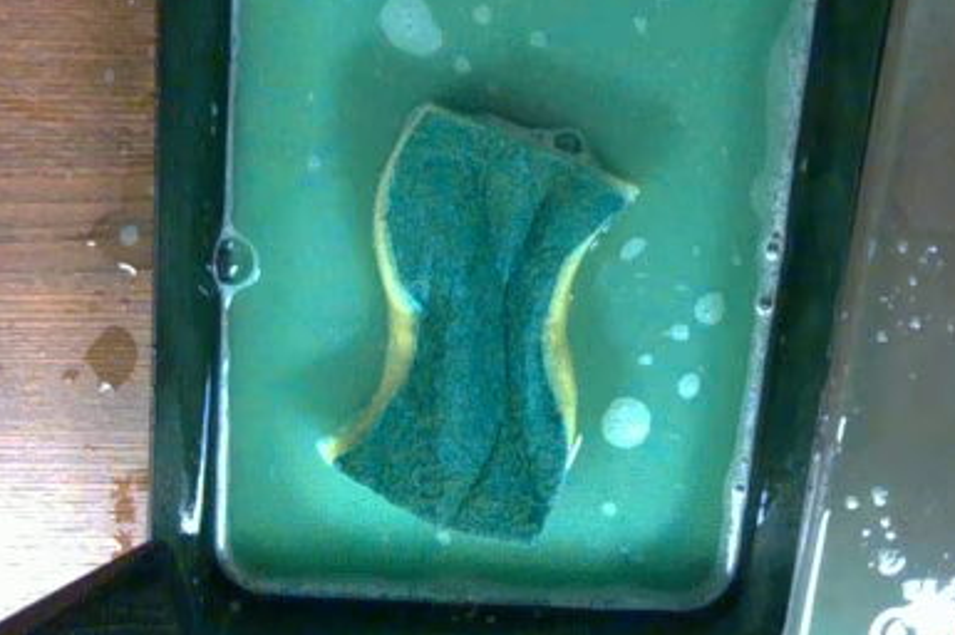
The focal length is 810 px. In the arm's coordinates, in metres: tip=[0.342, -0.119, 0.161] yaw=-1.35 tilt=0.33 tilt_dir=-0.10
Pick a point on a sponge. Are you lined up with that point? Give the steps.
Sponge: at (479, 333)
Where the gripper would land: (538, 339)
Gap right in the picture ≈ -0.017 m
Gap up in the picture ≈ 0.002 m
Picture right, in the arm's axes = (cos(yaw), sin(yaw)) = (cos(-1.35), sin(-1.35)) = (0.219, -0.976)
Picture up, in the arm's axes = (-sin(yaw), cos(yaw)) = (0.976, 0.219)
Move = gap right × picture right + gap up × picture up = -0.017 × (0.219, -0.976) + 0.002 × (0.976, 0.219) = (-0.002, 0.017) m
Target = tip + move = (0.342, -0.119) + (-0.002, 0.017) = (0.340, -0.102) m
Distance to move = √((-0.002)² + 0.017²) = 0.017 m
Lined up (within 0.02 m)? 0.017 < 0.02, so yes
